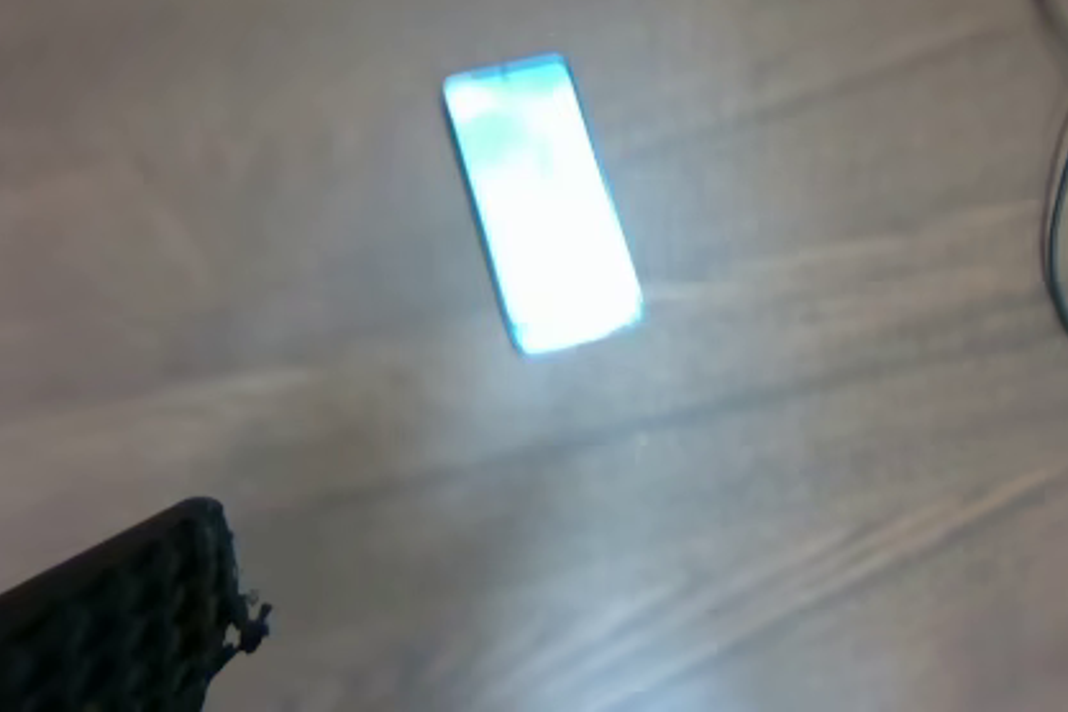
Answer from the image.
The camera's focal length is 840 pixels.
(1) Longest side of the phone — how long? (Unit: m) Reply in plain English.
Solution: About 0.164 meters, I think.
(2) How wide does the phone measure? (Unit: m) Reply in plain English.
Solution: 0.071 meters wide.
